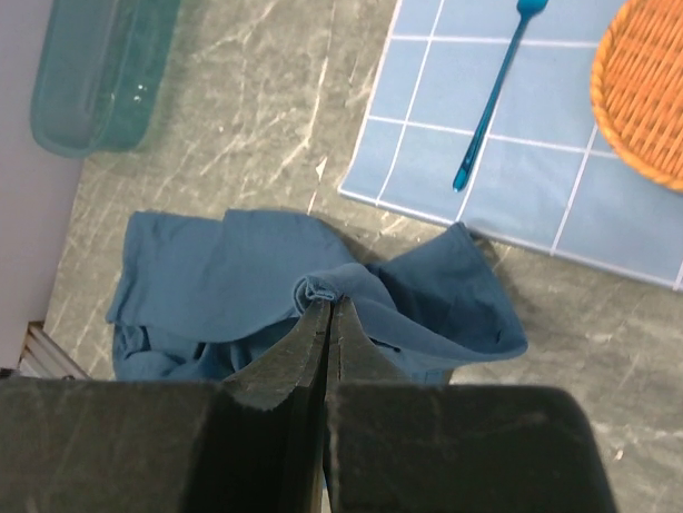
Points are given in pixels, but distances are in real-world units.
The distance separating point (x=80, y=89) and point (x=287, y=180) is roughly 0.472 metres.
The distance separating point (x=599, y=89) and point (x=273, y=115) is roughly 0.343 metres.
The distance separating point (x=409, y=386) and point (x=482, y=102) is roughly 0.397 metres.
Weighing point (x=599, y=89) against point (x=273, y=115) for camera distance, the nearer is point (x=599, y=89).
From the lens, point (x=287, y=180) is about 0.500 metres away.
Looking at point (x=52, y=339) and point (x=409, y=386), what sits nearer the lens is point (x=409, y=386).
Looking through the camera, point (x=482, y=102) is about 0.383 metres away.
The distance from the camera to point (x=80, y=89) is 0.722 metres.
